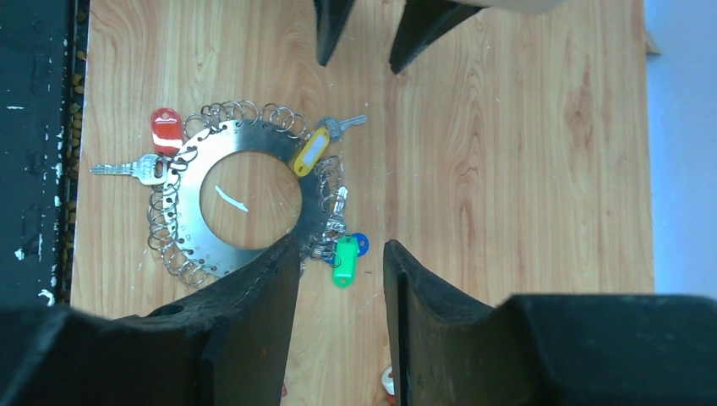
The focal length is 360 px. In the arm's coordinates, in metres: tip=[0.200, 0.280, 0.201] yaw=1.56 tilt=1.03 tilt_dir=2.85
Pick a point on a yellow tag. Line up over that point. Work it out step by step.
Yellow tag: pixel (309, 151)
Spot straight below the gripper: (262, 239)
Gap right in the picture ≈ 0.036 m
Gap up in the picture ≈ 0.076 m
Picture right, in the arm's axes = (cos(yaw), sin(yaw)) = (cos(1.56), sin(1.56)) = (0.011, 1.000)
Picture up, in the arm's axes = (-sin(yaw), cos(yaw)) = (-1.000, 0.011)
Move = gap right × picture right + gap up × picture up = 0.036 × (0.011, 1.000) + 0.076 × (-1.000, 0.011) = (-0.076, 0.037) m
Target = tip + move = (0.200, 0.280) + (-0.076, 0.037) = (0.124, 0.317) m
Distance to move = √((-0.076)² + 0.037²) = 0.085 m
Lined up before moving (within 0.02 m)? 0.085 ≥ 0.02, so no
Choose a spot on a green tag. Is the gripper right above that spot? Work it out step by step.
Green tag: pixel (345, 261)
Spot straight below the gripper: (262, 239)
Gap right in the picture ≈ 0.075 m
Gap up in the picture ≈ -0.022 m
Picture right, in the arm's axes = (cos(yaw), sin(yaw)) = (cos(1.56), sin(1.56)) = (0.011, 1.000)
Picture up, in the arm's axes = (-sin(yaw), cos(yaw)) = (-1.000, 0.011)
Move = gap right × picture right + gap up × picture up = 0.075 × (0.011, 1.000) + (-0.022) × (-1.000, 0.011) = (0.023, 0.075) m
Target = tip + move = (0.200, 0.280) + (0.023, 0.075) = (0.223, 0.355) m
Distance to move = √(0.023² + 0.075²) = 0.078 m
Lined up (within 0.02 m)? 0.078 ≥ 0.02, so no
